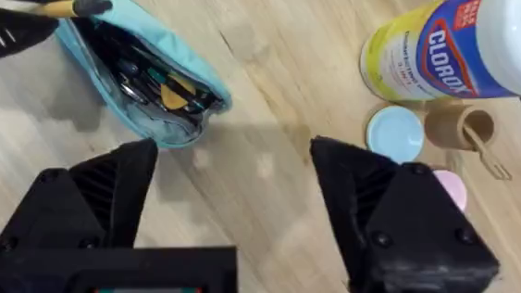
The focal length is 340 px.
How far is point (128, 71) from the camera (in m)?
0.383
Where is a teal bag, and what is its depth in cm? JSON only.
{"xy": [158, 126], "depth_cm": 35.8}
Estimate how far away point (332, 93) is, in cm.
44.9
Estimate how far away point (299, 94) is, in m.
0.443
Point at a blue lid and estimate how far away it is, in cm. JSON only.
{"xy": [395, 127], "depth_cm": 45.0}
